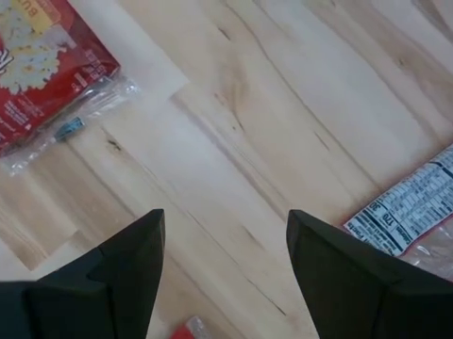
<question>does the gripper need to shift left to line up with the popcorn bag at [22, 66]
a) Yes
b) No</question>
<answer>a</answer>
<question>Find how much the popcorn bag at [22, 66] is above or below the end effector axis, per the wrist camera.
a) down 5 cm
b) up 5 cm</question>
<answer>b</answer>
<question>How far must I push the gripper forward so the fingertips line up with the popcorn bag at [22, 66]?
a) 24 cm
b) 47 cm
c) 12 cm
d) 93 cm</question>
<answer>c</answer>
